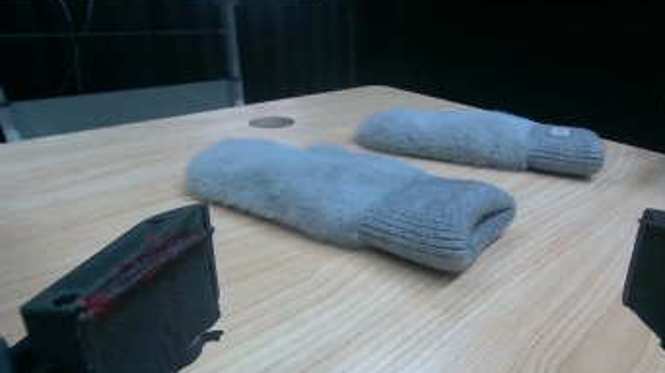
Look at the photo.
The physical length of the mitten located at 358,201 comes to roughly 21.2 centimetres.
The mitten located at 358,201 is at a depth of 24.6 centimetres.
